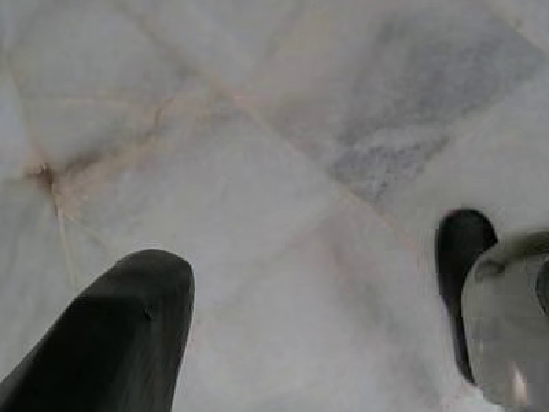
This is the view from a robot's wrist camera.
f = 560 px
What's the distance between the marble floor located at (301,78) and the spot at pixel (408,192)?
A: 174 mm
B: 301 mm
A
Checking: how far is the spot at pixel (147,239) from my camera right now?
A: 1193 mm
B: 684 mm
B
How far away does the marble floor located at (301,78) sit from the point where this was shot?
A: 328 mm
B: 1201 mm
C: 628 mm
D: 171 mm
C
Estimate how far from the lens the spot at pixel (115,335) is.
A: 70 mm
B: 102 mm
A
